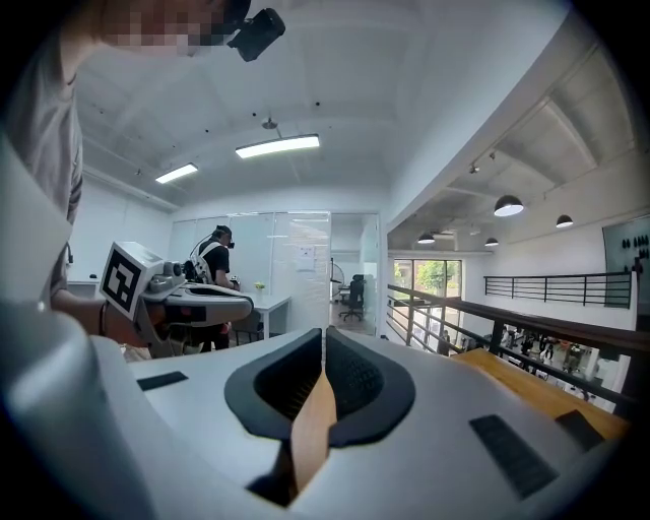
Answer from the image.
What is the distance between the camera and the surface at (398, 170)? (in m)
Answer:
~2.109 meters.
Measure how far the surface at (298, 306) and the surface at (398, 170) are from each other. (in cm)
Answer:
~292.8 centimeters.
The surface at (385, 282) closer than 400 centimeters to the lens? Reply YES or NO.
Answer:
YES.
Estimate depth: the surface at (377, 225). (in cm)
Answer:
~269.9 centimeters.
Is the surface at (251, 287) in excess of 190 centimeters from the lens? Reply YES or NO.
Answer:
YES.
